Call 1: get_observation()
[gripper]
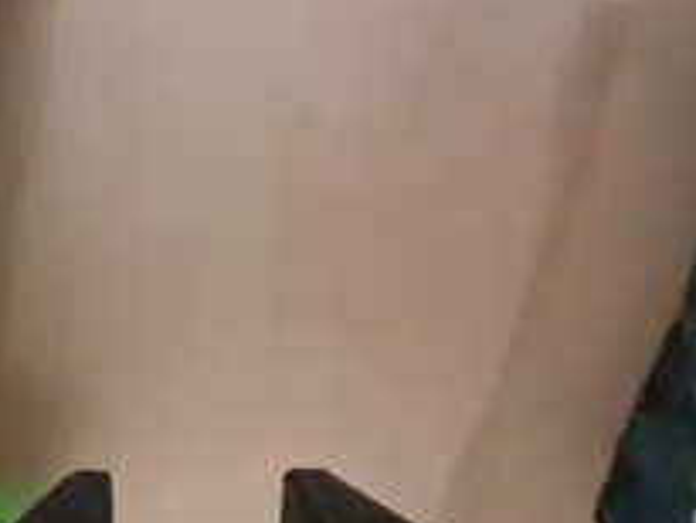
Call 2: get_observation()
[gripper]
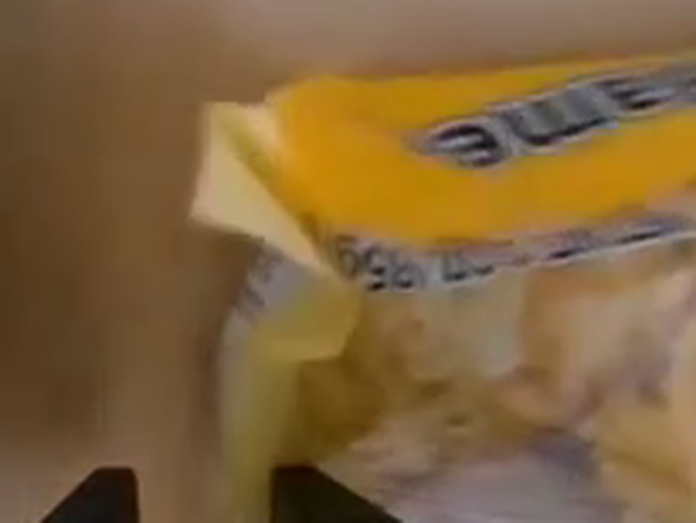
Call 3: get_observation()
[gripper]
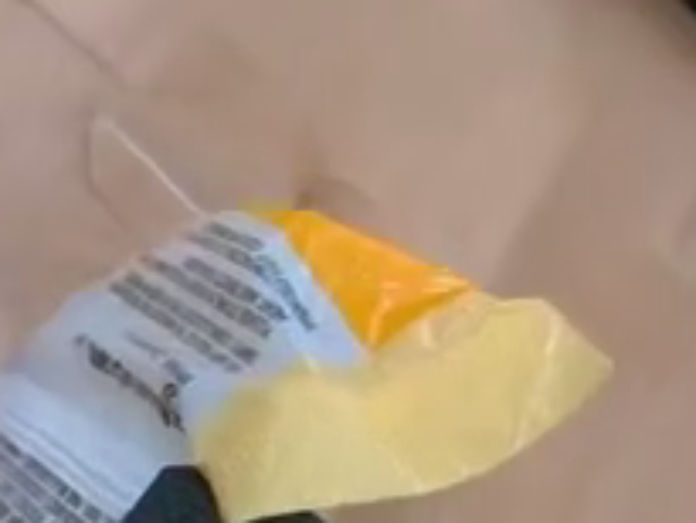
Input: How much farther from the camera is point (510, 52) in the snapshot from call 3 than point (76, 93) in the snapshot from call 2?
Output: 39.0 centimetres
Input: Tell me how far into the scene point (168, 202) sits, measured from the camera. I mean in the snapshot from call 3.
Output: approx. 36.8 centimetres
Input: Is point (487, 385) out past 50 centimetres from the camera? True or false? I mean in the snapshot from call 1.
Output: false
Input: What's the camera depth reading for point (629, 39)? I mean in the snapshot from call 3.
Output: approx. 52.5 centimetres
